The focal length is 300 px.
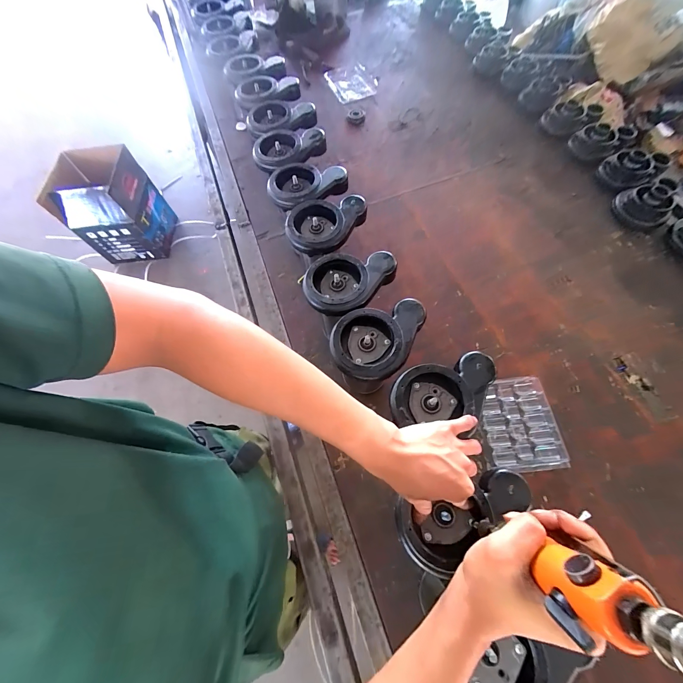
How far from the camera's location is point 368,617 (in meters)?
0.469

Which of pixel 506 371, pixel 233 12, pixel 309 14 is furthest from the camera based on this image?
pixel 309 14

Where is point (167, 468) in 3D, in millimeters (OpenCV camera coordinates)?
(-162, 118, 276)

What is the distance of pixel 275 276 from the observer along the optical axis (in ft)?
2.487

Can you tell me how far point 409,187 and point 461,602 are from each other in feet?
3.009

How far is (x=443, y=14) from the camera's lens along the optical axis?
1264 mm

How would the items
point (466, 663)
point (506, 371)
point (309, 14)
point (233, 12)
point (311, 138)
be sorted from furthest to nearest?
point (309, 14)
point (233, 12)
point (311, 138)
point (506, 371)
point (466, 663)

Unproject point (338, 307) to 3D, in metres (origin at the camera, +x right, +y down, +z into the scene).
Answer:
(-0.004, -0.057, 0.494)

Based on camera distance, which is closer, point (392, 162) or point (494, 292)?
point (494, 292)

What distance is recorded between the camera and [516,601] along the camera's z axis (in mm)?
219

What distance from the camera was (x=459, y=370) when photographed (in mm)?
442

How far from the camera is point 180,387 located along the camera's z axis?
671 millimetres

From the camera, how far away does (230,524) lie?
12.81 inches

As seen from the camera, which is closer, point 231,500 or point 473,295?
point 231,500

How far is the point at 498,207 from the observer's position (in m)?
0.852

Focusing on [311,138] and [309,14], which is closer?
[311,138]

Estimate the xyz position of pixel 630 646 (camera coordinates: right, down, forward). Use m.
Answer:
(0.158, 0.168, 0.162)

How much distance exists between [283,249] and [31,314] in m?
0.670

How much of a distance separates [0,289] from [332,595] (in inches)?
22.69

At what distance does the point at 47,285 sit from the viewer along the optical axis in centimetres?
17.9

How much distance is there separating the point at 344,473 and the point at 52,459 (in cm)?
44.8

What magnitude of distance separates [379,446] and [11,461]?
0.261 metres

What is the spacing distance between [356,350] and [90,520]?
0.360m
